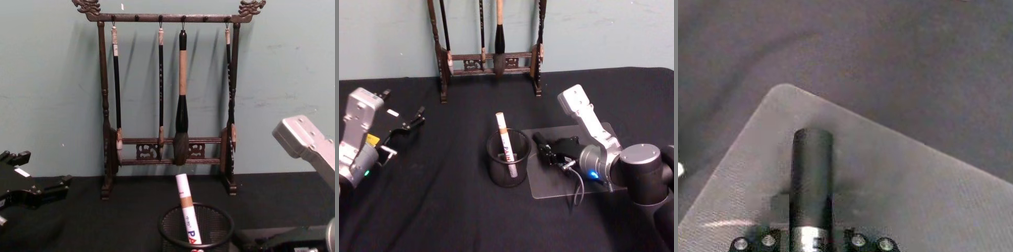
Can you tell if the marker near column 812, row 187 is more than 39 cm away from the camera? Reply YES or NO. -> NO
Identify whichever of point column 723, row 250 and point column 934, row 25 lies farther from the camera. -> point column 934, row 25
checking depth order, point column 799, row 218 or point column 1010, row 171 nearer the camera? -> point column 799, row 218
